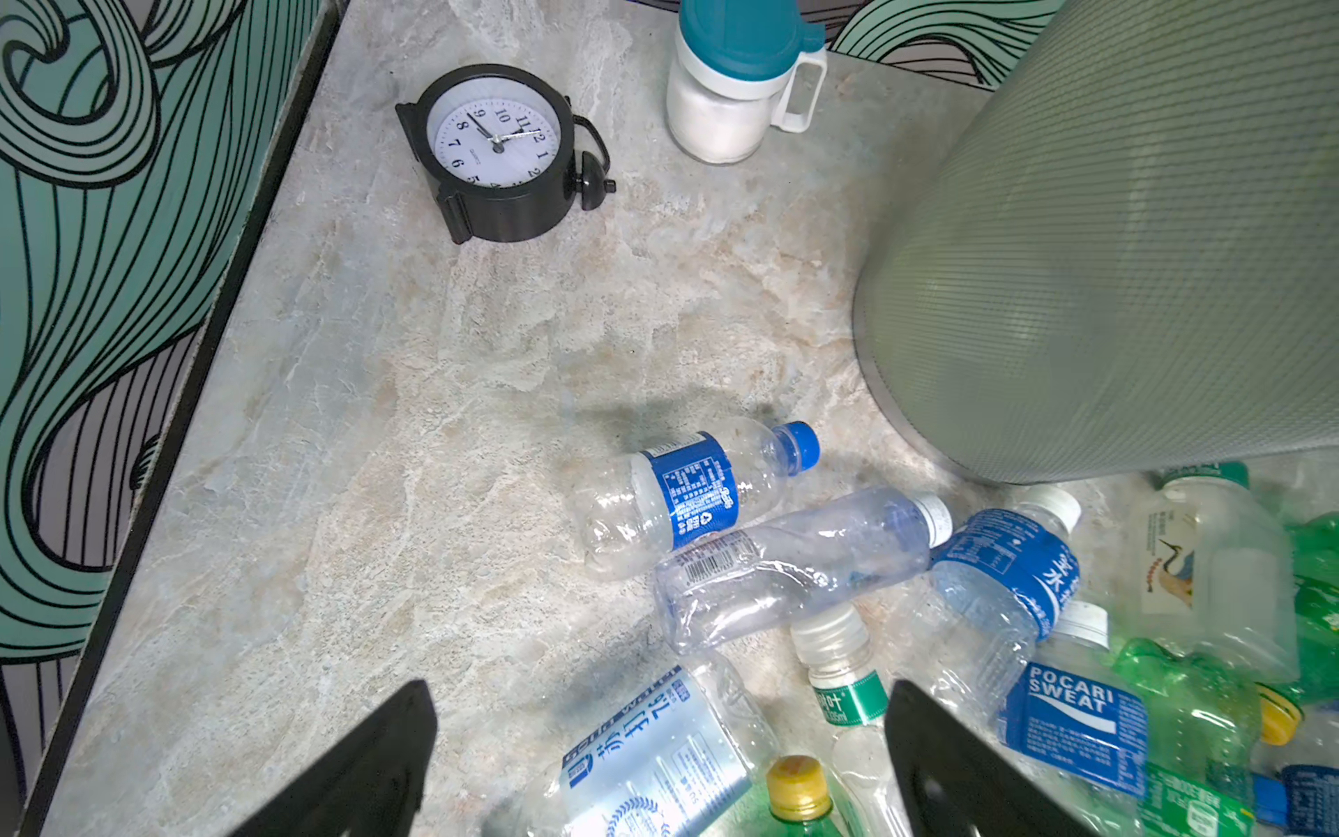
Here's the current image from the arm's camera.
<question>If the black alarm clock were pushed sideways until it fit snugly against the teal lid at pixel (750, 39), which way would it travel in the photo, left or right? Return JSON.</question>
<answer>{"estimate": "right"}</answer>
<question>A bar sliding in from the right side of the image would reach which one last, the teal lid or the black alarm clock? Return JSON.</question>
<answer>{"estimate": "the black alarm clock"}</answer>
